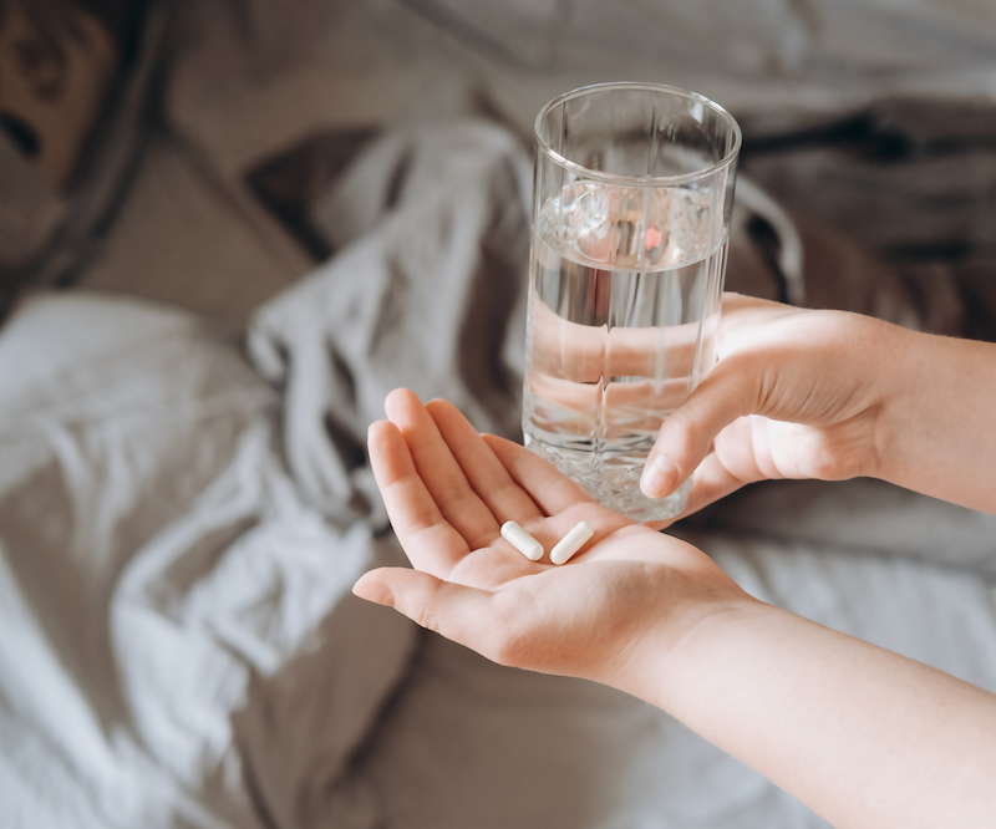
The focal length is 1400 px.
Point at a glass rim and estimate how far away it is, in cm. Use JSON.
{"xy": [640, 178], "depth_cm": 43.8}
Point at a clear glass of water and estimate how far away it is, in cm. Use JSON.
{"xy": [624, 278], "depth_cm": 47.4}
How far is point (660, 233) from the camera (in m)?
0.471
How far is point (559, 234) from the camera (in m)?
0.482
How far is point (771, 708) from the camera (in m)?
0.462
